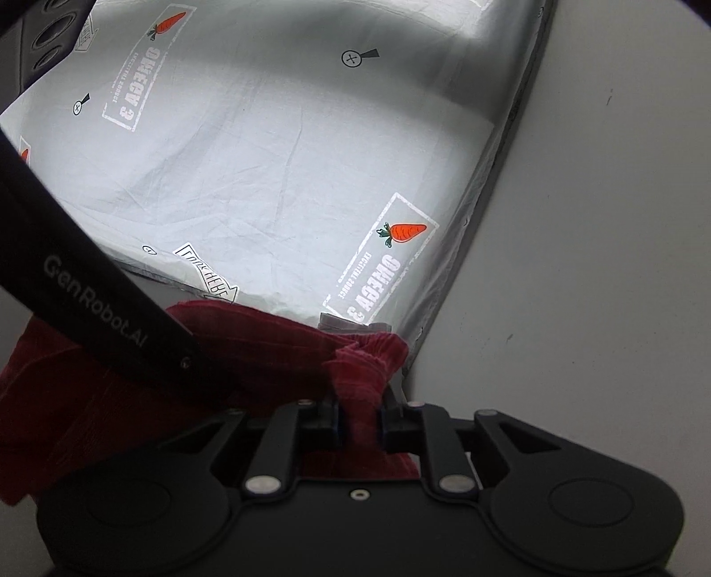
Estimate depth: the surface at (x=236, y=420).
8.1 cm.

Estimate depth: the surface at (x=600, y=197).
18.3 cm.

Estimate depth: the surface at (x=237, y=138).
40.1 cm.

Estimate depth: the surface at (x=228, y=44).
33.0 cm.

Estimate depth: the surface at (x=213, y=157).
41.2 cm.

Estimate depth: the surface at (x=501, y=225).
34.4 cm.

